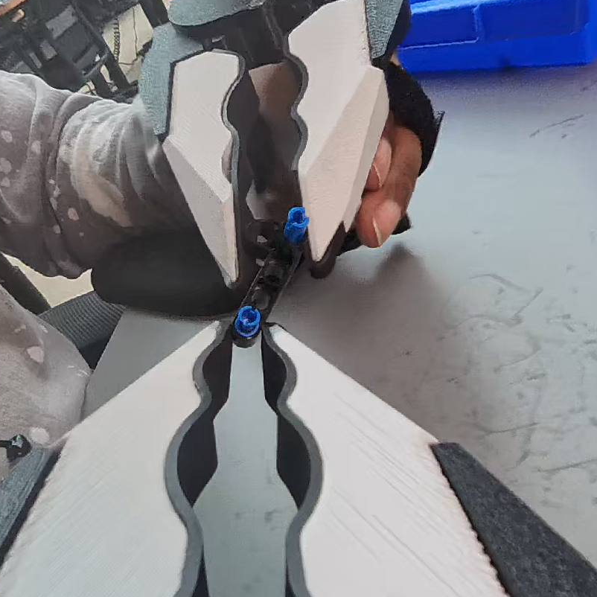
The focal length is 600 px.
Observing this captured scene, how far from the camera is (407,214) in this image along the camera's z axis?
13.51 inches

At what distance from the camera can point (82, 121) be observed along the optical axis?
42.0 centimetres

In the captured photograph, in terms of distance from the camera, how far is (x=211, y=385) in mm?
117

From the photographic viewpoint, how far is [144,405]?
0.101m

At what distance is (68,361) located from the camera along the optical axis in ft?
1.154

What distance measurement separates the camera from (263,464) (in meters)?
0.238
